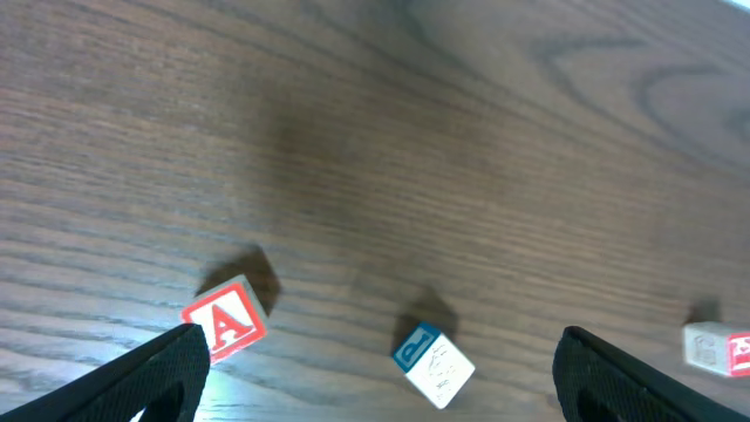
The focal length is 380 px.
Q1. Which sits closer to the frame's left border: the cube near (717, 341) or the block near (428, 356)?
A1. the block

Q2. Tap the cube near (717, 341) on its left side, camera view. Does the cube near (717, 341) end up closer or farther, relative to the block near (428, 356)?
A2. farther

